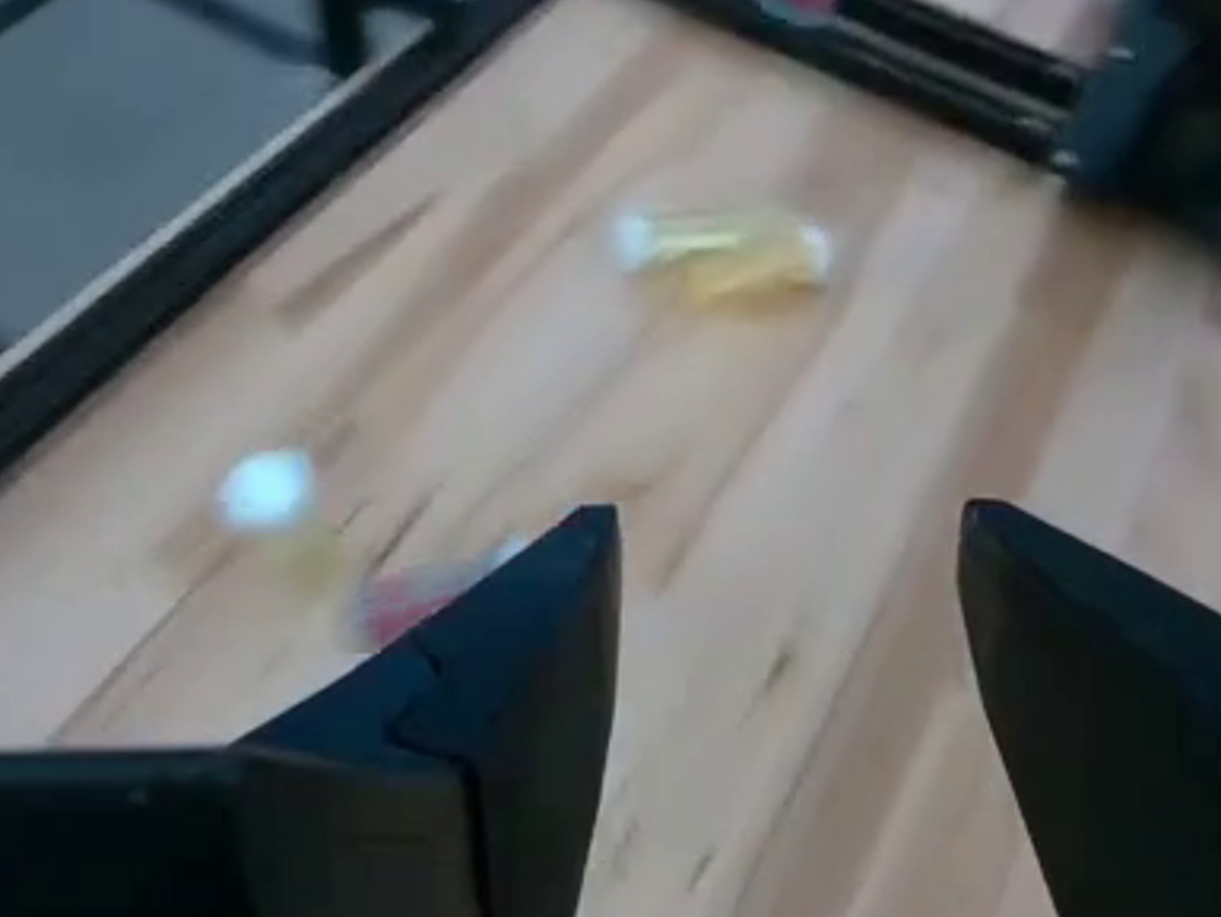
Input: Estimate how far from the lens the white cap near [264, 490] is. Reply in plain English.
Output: The z-distance from the camera to the white cap near [264, 490] is 34.3 cm.
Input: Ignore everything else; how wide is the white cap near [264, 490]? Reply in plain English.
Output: In reality, the white cap near [264, 490] is 3.0 cm wide.
